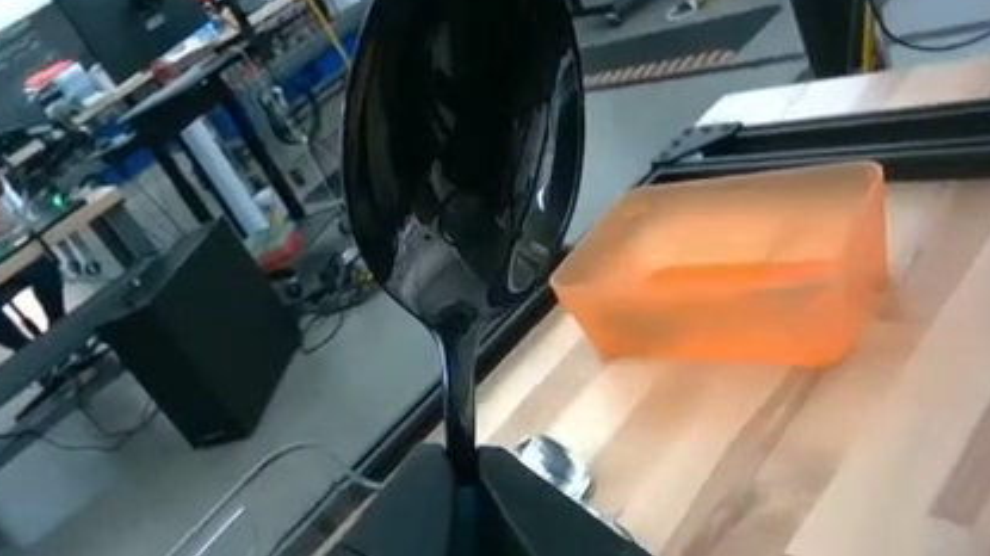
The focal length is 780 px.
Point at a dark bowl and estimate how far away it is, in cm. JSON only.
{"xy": [461, 108], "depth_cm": 10.7}
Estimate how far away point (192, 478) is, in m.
2.570
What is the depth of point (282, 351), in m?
2.921
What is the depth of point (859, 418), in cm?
40.4
